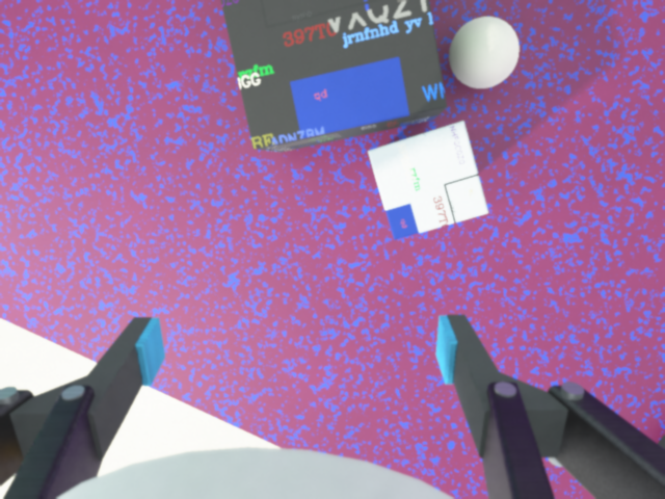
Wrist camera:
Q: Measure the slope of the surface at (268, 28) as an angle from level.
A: 0°
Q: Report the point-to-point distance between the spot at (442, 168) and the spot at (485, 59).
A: 11 centimeters
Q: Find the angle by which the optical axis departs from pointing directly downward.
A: 11°
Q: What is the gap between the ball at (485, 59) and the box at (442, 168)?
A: 3 centimeters
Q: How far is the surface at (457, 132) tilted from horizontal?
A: 0°
